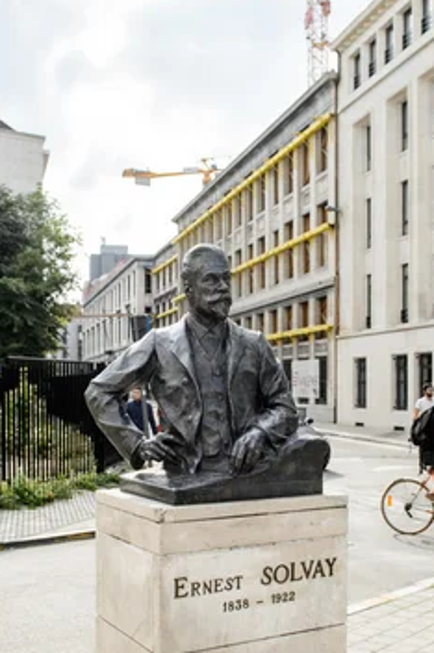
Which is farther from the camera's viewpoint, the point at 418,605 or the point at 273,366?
the point at 418,605

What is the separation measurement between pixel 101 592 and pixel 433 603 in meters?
4.46

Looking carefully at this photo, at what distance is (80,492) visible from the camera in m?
13.7

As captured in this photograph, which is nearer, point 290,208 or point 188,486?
point 188,486

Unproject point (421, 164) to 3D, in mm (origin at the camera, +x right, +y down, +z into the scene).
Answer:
(8749, -6864, 32340)

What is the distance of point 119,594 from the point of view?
331 cm

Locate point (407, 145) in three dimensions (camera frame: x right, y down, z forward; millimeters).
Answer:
(8778, -8273, 35069)

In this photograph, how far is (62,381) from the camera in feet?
48.9

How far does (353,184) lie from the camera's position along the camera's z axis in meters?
38.6

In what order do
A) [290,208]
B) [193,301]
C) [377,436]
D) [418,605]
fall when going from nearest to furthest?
[193,301], [418,605], [377,436], [290,208]

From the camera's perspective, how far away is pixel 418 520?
10367 millimetres

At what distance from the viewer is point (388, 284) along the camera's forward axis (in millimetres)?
34332

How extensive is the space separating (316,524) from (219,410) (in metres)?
0.71

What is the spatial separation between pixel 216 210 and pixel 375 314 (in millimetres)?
25930

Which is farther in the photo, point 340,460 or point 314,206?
point 314,206

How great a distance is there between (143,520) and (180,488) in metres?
0.21

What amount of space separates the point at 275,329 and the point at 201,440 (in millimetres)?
44798

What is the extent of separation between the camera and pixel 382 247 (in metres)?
34.8

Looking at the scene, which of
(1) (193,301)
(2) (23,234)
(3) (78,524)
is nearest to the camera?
(1) (193,301)

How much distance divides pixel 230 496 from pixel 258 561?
31 centimetres

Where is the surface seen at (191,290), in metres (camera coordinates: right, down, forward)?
(-0.12, -0.18, 3.76)

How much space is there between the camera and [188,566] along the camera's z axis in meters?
3.03

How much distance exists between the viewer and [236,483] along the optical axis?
3.25 metres
